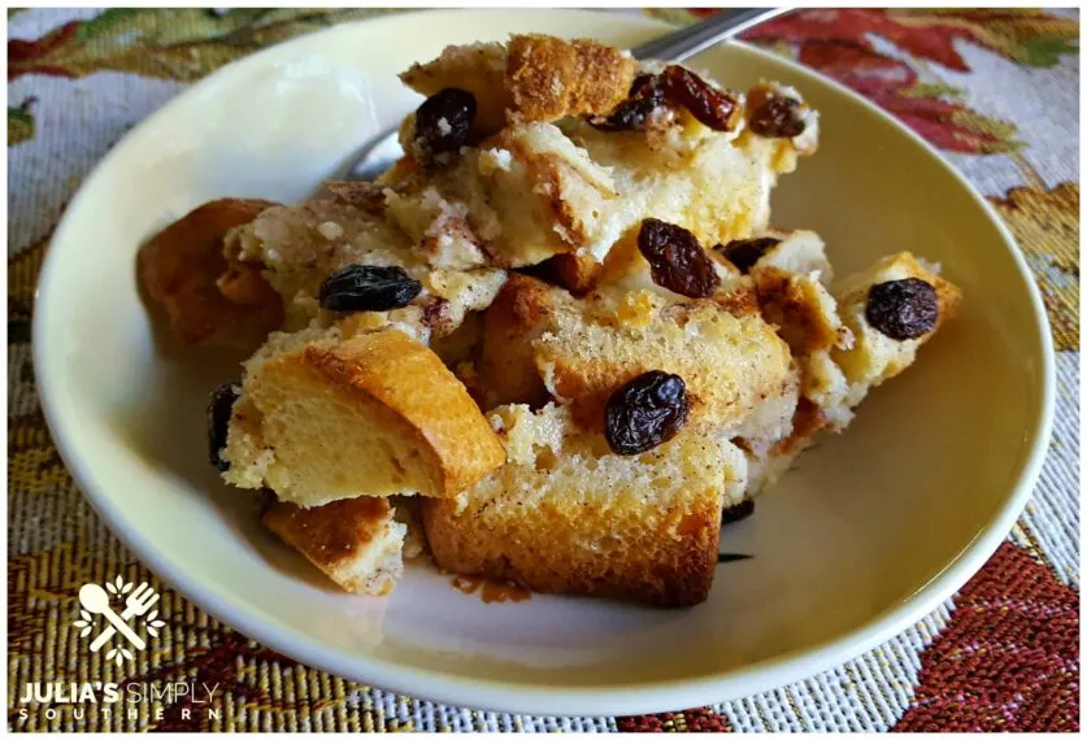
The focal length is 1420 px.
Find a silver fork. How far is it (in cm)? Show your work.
Position in the image: (648, 51)
Edge pixels: (344, 175), (785, 8)
Size in the image = sqrt((785 - 344)^2 + (175 - 8)^2) = 472 px
True size: about 10.4 cm
Depth = focal length * true size / size in the image = 1420 * 10.4 / 472 = 31.3 cm
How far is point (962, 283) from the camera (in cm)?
27.5
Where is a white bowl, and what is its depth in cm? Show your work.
Position in the image: (556, 649)
Edge pixels: (34, 330), (1031, 478)
Size in the image = sqrt((1031 - 34)^2 + (478 - 330)^2) = 1008 px
True size: about 17.6 cm
Depth = focal length * true size / size in the image = 1420 * 17.6 / 1008 = 24.8 cm
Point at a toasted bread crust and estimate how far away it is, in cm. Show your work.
Position in the image: (583, 569)
Edge pixels: (427, 540), (716, 561)
Size in the image = sqrt((716 - 427)^2 + (561 - 540)^2) = 290 px
True size: about 4.8 cm
Depth = focal length * true size / size in the image = 1420 * 4.8 / 290 = 23.5 cm
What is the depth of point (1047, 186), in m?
0.35
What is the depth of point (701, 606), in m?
0.24
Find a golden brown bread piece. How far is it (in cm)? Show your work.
Position in the image: (590, 512)
Edge pixels: (424, 514), (740, 499)
Size in the image = sqrt((740 - 424)^2 + (514 - 499)^2) = 316 px
True size: about 5.3 cm
Depth = focal length * true size / size in the image = 1420 * 5.3 / 316 = 23.8 cm
